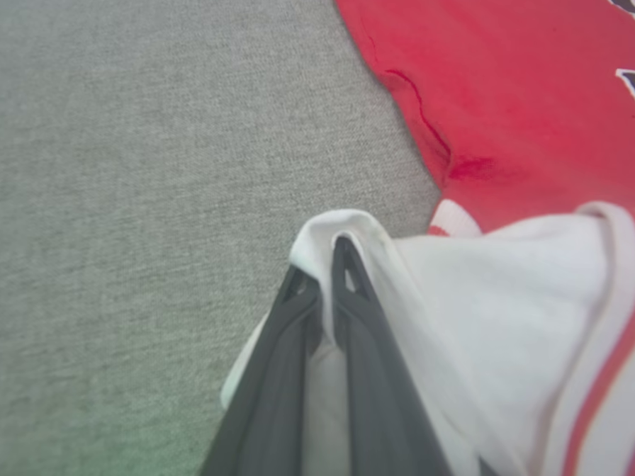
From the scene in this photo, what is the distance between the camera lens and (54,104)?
13.6 cm

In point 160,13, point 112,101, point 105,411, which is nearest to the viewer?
point 105,411

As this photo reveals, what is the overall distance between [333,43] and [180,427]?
145mm

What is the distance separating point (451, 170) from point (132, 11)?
6.63 inches

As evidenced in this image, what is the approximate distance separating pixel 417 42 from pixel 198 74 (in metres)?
0.09

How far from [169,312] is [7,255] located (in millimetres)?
57

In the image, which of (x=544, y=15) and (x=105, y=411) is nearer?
(x=105, y=411)

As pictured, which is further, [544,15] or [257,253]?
[544,15]

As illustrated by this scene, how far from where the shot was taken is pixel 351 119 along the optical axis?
12.2 centimetres

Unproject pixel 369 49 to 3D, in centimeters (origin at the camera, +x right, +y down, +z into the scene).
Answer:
(2.1, -7.8, 13.7)

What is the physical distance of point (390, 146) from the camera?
0.12 meters

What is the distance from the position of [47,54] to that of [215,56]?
0.08 metres

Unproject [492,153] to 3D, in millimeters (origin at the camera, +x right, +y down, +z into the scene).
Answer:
(59, -29, 111)

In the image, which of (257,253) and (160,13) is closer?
(257,253)

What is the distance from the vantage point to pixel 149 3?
16.6cm

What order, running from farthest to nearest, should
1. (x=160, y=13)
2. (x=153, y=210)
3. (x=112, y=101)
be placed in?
(x=160, y=13)
(x=112, y=101)
(x=153, y=210)

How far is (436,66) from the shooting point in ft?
0.43

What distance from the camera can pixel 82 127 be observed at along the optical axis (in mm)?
129

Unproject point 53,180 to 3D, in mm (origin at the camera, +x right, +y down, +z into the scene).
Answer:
(-89, -19, 119)

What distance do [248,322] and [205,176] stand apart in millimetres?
51

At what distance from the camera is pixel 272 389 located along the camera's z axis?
6.3 centimetres

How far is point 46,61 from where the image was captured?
150 mm

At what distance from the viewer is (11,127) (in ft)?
0.44
